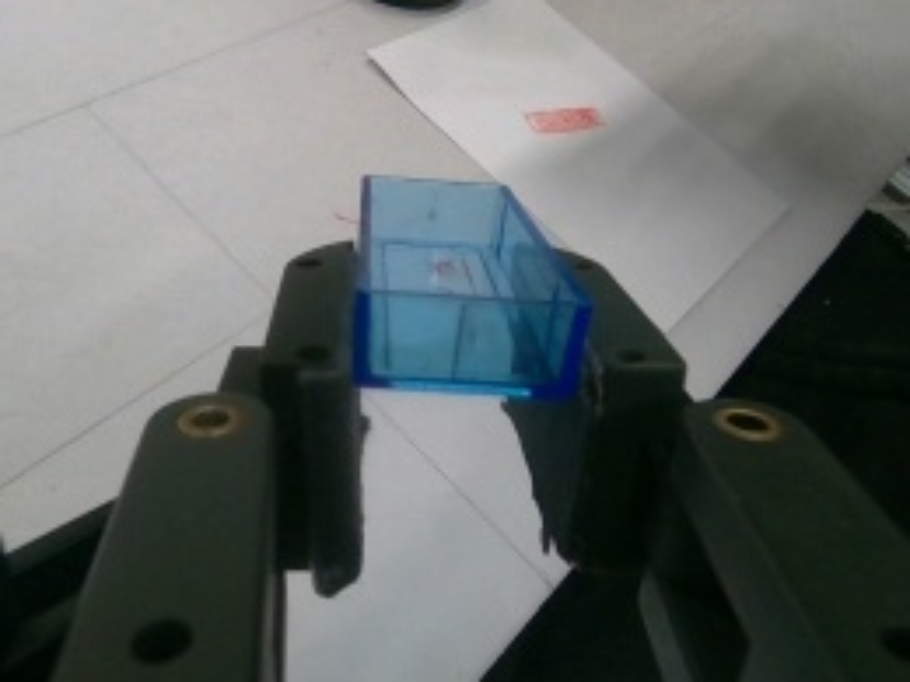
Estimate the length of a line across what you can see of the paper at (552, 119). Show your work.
Physical span ≈ 14.7 cm
Edge pixels: (441, 24), (725, 268)
Span in the image = sqrt((725 - 441)^2 + (268 - 24)^2) = 374 px
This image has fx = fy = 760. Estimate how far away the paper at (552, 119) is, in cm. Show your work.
Distance from the camera = focal length * physical span / span in the image = 760 * 14.7 / 374 = 29.9 cm
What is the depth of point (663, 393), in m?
0.087
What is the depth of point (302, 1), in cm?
28.9
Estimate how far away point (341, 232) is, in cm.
24.0
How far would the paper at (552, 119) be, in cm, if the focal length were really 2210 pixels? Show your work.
Distance from the camera = focal length * physical span / span in the image = 2210 * 14.7 / 374 = 86.9 cm
